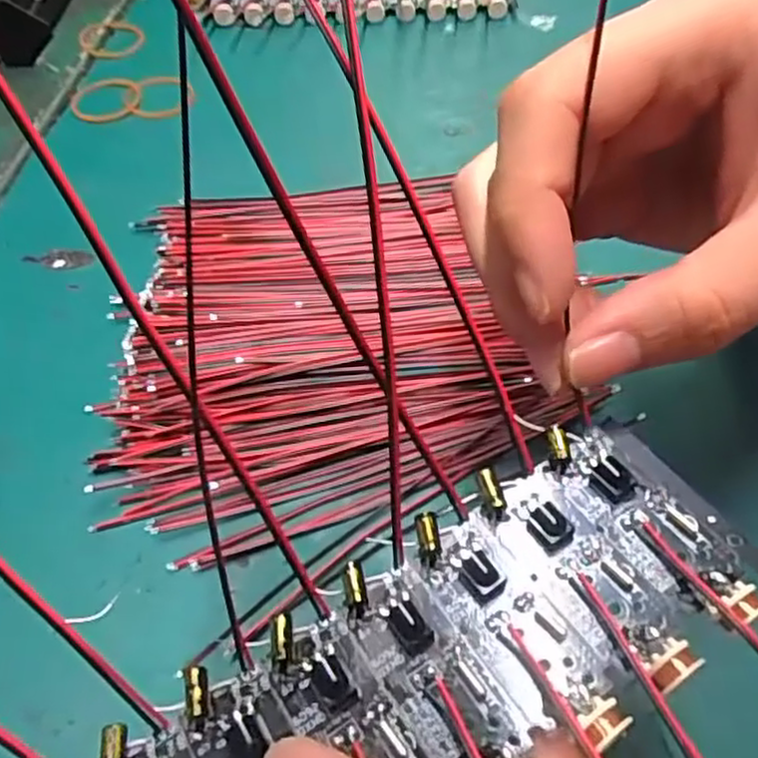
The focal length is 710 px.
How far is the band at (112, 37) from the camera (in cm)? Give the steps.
Edges: (78, 39), (145, 39)
Actual size ≈ 3.4 cm
Apparent size = 145 − 78 = 67 px
Distance = focal length × actual size ÷ apparent size = 710 × 3.4 ÷ 67 = 36.0 cm
